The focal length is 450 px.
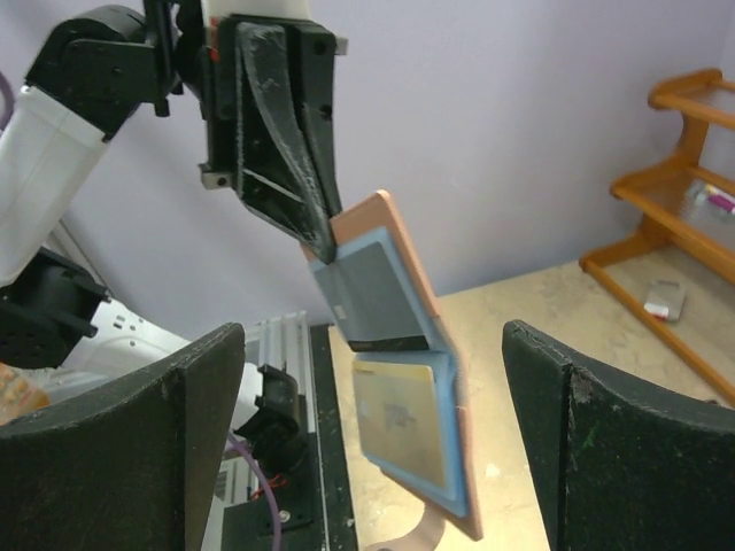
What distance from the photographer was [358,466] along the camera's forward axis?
60.3 centimetres

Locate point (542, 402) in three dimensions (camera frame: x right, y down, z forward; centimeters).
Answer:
(4.2, 3.0, 11.3)

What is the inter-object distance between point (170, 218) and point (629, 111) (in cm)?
73.3

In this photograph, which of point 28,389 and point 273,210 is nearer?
point 273,210

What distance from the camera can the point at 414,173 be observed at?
0.709 metres

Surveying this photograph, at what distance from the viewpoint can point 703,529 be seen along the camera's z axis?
0.063 m

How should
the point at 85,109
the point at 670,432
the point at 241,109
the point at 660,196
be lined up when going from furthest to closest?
the point at 660,196, the point at 85,109, the point at 241,109, the point at 670,432

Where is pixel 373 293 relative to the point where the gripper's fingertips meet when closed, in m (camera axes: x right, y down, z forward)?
(0.000, -0.010, 0.069)

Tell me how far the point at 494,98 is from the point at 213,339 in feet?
2.086

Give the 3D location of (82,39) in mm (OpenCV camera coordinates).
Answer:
(-176, -146, 268)

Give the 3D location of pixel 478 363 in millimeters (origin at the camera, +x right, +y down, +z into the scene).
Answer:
(159, 126, 695)

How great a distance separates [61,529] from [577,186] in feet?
2.690

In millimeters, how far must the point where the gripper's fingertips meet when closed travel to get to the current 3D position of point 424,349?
61

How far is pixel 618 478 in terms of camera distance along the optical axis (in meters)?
0.078

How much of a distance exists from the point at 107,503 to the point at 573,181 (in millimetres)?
806

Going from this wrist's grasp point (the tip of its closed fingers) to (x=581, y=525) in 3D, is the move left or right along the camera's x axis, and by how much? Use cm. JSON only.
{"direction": "right", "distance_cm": 4.4}

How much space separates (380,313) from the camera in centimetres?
22.0

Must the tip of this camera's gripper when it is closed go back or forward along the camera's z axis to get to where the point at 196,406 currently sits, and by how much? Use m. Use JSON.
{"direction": "back", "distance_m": 0.040}

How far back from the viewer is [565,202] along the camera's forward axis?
2.550 feet

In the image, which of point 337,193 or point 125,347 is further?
point 125,347

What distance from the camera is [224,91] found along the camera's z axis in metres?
0.236

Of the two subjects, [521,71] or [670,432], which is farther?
[521,71]

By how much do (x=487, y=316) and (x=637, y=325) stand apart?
229 mm

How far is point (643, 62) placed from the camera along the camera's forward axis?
64.8cm

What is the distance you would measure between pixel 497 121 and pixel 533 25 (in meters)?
0.130

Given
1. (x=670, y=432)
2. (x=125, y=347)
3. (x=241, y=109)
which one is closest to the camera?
(x=670, y=432)

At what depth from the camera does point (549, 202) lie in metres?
0.773
